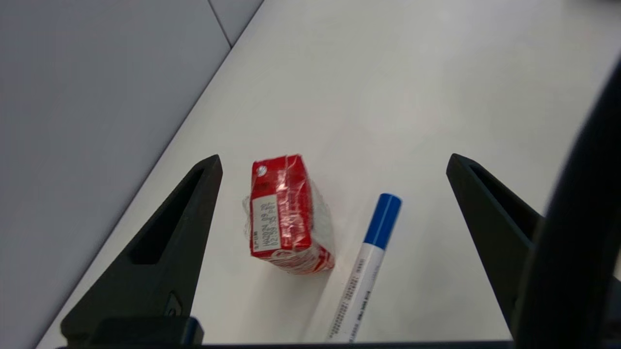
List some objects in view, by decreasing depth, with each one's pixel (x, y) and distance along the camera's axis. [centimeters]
blue whiteboard marker: [344, 327], 19.4 cm
red milk carton: [288, 217], 15.0 cm

